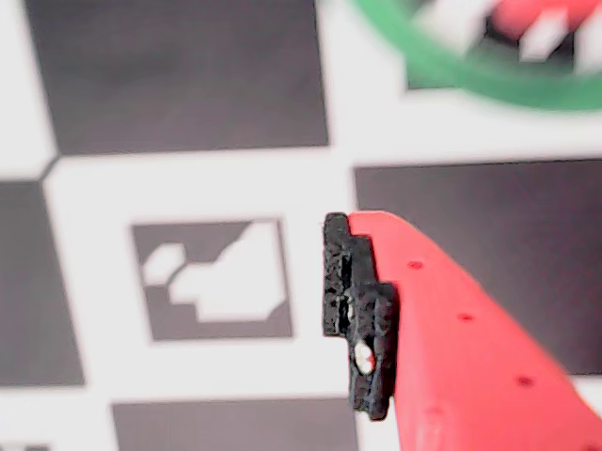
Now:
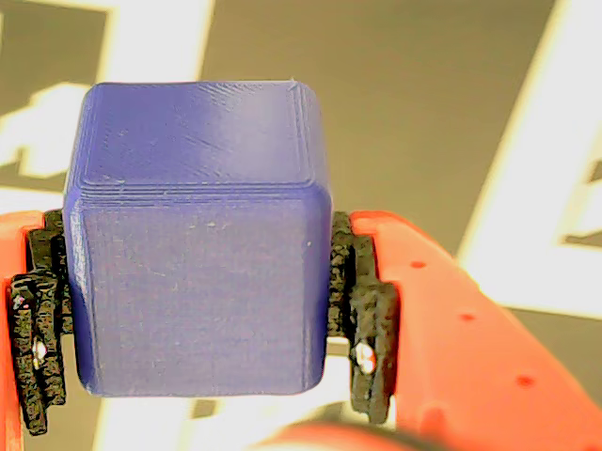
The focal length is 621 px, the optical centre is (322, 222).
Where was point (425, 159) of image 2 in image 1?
out of view
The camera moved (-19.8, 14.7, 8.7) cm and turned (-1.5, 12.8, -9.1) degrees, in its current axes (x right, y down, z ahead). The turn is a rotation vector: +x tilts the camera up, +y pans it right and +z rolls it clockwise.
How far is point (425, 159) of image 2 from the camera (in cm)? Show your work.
In image 1: out of view, so can't triangulate
Depth by eye ≈ 20.7 cm
